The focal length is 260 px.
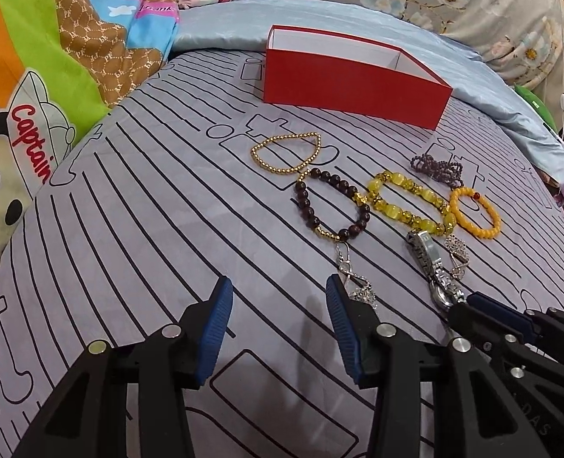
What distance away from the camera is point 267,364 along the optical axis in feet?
0.39

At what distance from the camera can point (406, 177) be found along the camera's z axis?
215mm

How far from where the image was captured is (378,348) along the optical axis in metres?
0.07

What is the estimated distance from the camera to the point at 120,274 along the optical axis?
0.444 ft

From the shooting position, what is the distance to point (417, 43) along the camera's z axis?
0.61 m

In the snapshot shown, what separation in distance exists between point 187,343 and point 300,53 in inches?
10.27

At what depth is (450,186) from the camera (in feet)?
0.72

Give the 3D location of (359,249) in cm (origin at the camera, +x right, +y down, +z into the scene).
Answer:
(5.1, 1.4, 16.6)

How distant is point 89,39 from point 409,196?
46.8 centimetres

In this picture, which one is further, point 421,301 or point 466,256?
point 466,256

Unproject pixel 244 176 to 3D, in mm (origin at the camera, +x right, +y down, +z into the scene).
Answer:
(-28, -40, 193)

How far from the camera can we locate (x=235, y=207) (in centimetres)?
17.6

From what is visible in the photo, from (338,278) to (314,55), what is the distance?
8.72 inches

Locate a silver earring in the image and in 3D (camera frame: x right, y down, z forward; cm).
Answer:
(356, 281), at (4.5, 3.2, 15.2)

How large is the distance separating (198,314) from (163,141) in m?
0.18

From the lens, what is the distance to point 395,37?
23.05 inches

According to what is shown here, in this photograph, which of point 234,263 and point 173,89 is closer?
point 234,263

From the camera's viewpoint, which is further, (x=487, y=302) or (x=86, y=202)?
(x=86, y=202)
